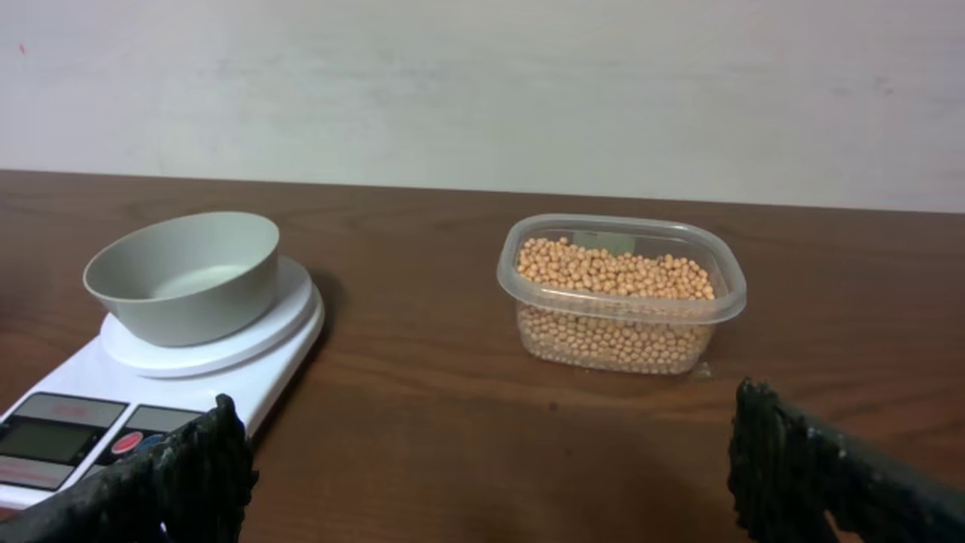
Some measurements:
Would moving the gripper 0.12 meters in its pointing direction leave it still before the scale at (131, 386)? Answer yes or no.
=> yes
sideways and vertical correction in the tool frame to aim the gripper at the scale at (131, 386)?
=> 0.219 meters to the left; 0.124 meters down
